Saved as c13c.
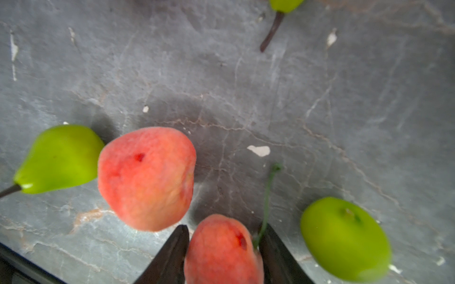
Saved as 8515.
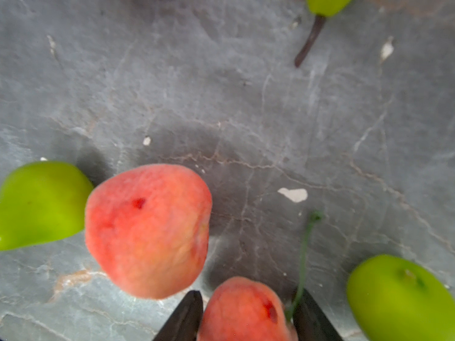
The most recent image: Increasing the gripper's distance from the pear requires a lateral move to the right.
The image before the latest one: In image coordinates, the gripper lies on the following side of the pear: right.
